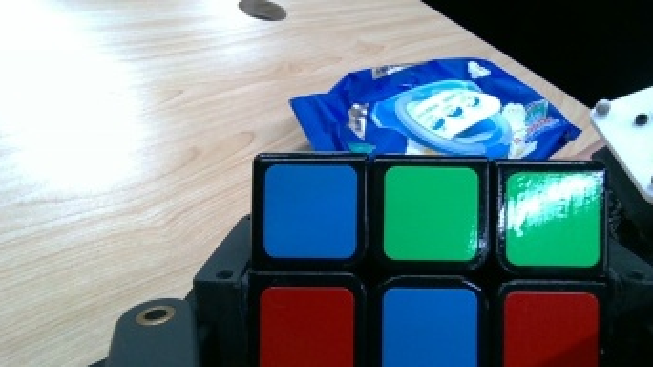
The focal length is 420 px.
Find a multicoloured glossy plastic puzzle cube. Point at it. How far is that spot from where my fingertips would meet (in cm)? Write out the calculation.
Where the fingertips would meet: at (400, 236), depth ≈ 11.2 cm
Multicoloured glossy plastic puzzle cube: at (428, 289), depth ≈ 7.4 cm
Ahead = object depth - fingertip depth = 7.4 - 11.2 = -3.8 cm
Right of the fingertips ≈ 0.2 cm
Down from the fingertips ≈ 0.9 cm
Total distance = √(ahead² + right² + down²) = √((-3.8)² + 0.2² + 0.9²) = 3.9 cm
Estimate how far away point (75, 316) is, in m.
0.181
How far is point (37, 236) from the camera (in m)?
0.200
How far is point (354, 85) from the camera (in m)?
0.303
